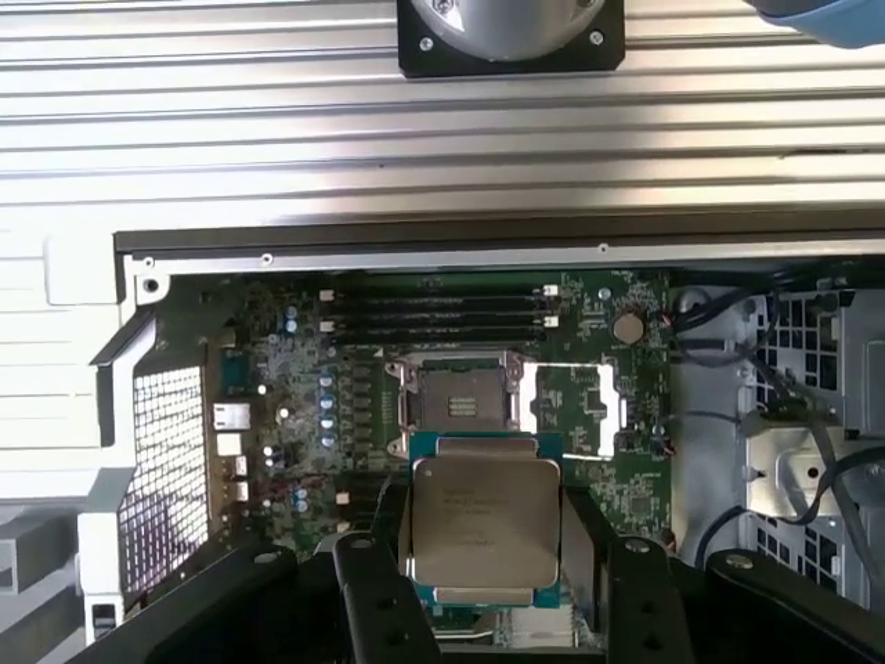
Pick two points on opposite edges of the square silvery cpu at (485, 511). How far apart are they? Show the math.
Actual span: about 4.9 cm
Opposite edges: (485, 435), (485, 603)
Span in the image = 603 - 435 = 168 px
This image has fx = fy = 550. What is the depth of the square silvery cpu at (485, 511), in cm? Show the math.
Depth = focal length * actual span / span in the image = 550 * 4.9 / 168 = 16.0 cm
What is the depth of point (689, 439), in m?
0.390
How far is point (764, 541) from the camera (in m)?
0.376
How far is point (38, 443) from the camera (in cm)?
40.6
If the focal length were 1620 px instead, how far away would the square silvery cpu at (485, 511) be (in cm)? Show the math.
Depth = focal length * actual span / span in the image = 1620 * 4.9 / 168 = 47.3 cm
